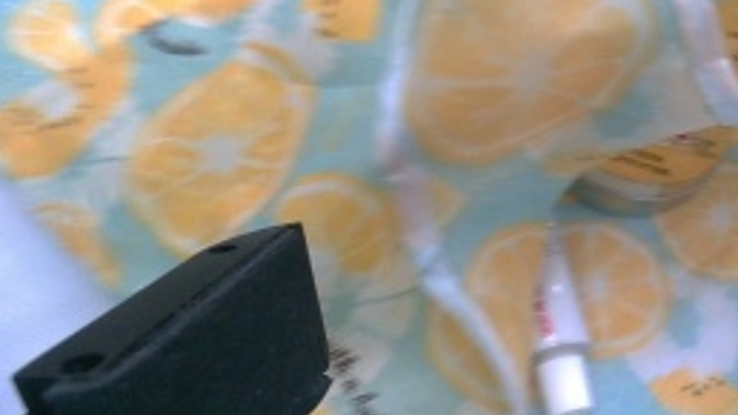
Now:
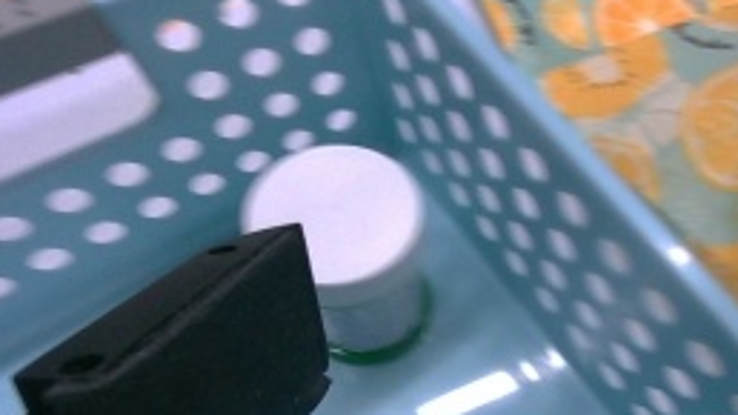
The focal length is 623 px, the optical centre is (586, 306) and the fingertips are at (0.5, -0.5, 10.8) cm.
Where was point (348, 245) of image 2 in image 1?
out of view
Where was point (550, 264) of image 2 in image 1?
out of view
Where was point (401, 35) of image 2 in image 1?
out of view
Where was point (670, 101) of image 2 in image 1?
[120, 144]
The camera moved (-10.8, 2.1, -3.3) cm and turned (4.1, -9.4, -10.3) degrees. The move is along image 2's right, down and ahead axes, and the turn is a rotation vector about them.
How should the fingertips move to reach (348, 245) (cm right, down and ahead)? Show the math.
Match in image 1: out of view, so can't triangulate
Depth ~ 14.7 cm
Right of the camera = (x - centre x) * depth / focal length = (348 - 586) * 14.7 / 623 = -5.6 cm
Down from the camera = (y - centre y) * depth / focal length = (245 - 306) * 14.7 / 623 = -1.4 cm
Offset = (right, down, depth) - fingertips = (-5.6, -1.4, 14.7) - (0.5, -0.5, 10.8) = (-6.1, -0.9, 3.9) cm
Between the fingers? no
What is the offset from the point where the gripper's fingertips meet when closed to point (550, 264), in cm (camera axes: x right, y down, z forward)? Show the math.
Match in image 1: out of view, so can't triangulate
Depth ~ 16.5 cm
Right of the camera = (x - centre x) * depth / focal length = (550 - 586) * 16.5 / 623 = -1.0 cm
Down from the camera = (y - centre y) * depth / focal length = (264 - 306) * 16.5 / 623 = -1.1 cm
Offset = (right, down, depth) - fingertips = (-1.0, -1.1, 16.5) - (0.5, -0.5, 10.8) = (-1.5, -0.6, 5.7) cm
Between the fingers? no
